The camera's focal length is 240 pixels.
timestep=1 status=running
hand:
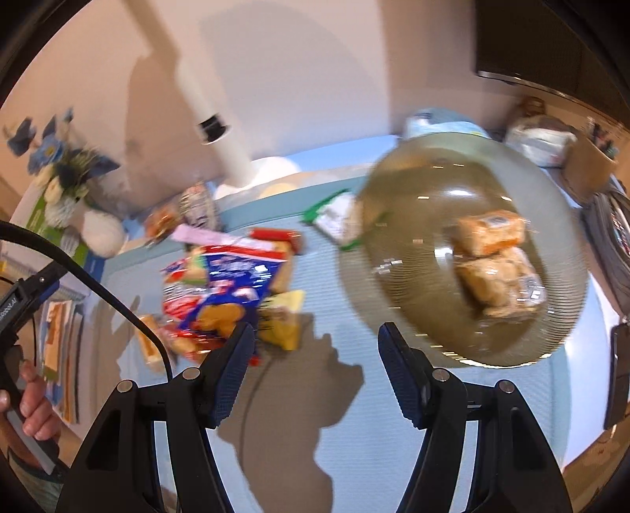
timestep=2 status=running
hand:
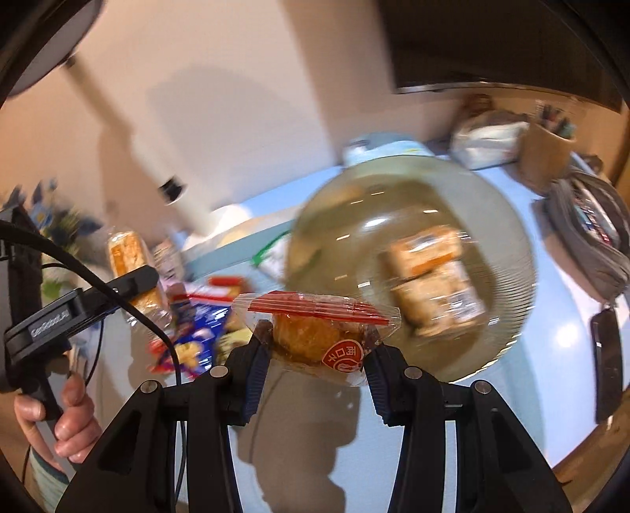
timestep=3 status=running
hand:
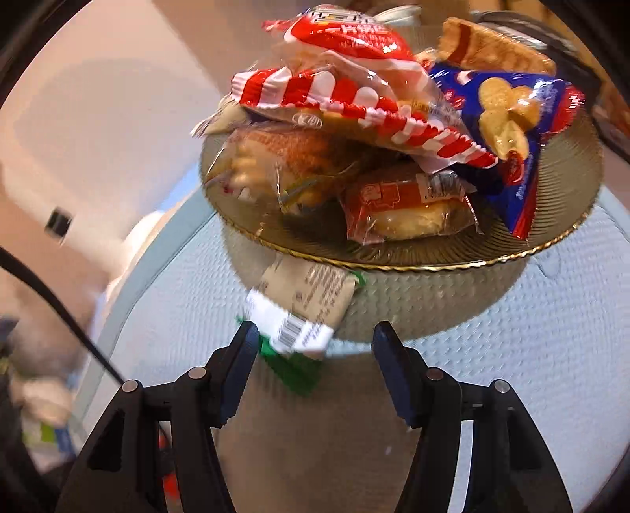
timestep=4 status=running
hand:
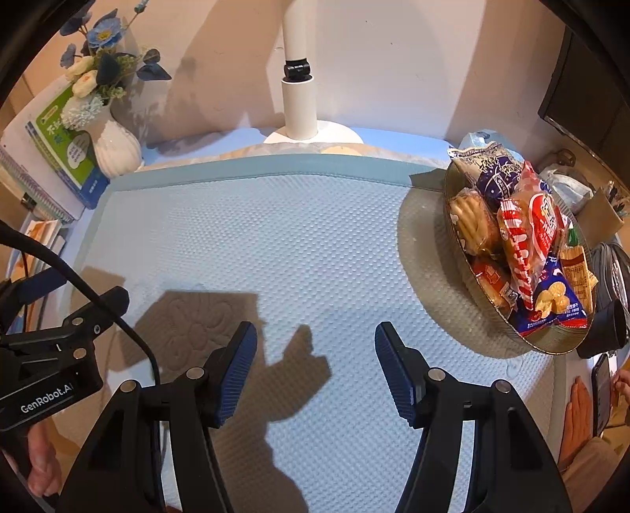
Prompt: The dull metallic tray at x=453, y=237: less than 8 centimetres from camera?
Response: no

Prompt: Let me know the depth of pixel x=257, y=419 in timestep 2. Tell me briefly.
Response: 24 centimetres from the camera.

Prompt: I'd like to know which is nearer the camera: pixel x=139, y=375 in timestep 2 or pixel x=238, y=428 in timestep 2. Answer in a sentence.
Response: Pixel x=238, y=428 in timestep 2 is closer.

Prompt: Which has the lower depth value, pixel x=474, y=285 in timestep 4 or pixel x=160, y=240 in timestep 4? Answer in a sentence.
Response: It looks like pixel x=474, y=285 in timestep 4 is nearer.

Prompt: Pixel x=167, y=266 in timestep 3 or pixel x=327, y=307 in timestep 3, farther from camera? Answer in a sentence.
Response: That's pixel x=167, y=266 in timestep 3.

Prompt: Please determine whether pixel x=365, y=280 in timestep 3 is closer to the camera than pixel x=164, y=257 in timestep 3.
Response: yes

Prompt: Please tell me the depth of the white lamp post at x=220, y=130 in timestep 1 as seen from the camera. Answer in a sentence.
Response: That's 29 centimetres.

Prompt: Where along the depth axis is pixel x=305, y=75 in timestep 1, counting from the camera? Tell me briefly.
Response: Close to 27 centimetres.

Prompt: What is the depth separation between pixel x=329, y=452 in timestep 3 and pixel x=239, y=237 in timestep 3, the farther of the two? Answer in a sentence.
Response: It's 8 centimetres farther away.

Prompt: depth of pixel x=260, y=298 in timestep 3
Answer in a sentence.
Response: The camera is 15 centimetres from pixel x=260, y=298 in timestep 3.

